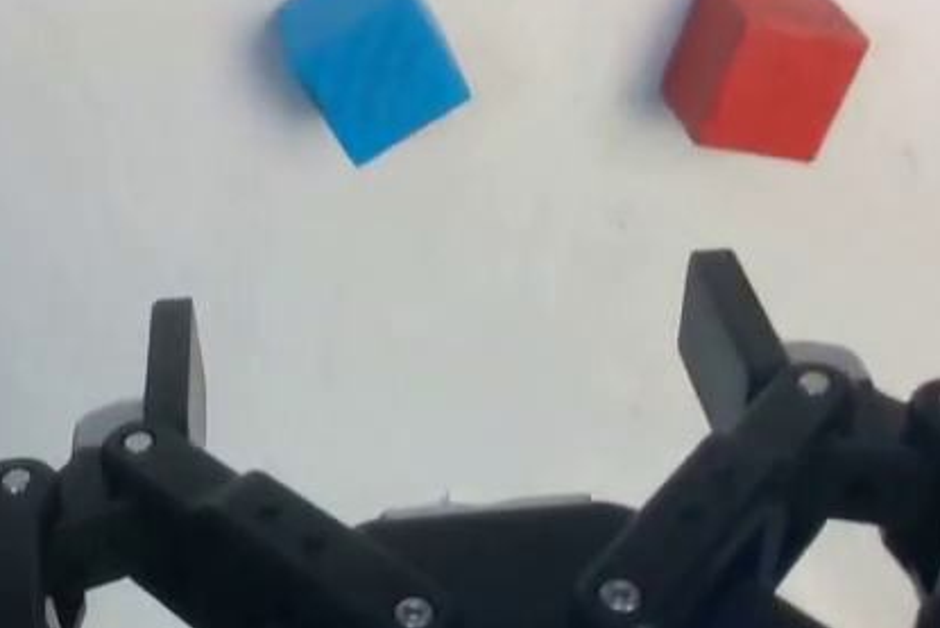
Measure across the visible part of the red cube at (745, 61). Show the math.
Actual size ≈ 6.7 cm
Endpoints: (678, 35), (843, 100)
Size in the image = √((843 - 678)² + (100 - 35)²) = 177 px
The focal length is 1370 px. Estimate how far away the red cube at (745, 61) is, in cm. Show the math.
Distance from the camera = focal length · actual size / size in the image = 1370 · 6.7 / 177 = 51.9 cm
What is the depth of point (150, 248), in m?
0.588
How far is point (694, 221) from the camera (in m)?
0.597
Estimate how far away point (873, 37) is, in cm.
54.9
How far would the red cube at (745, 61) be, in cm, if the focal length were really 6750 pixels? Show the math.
Distance from the camera = focal length · actual size / size in the image = 6750 · 6.7 / 177 = 255.5 cm
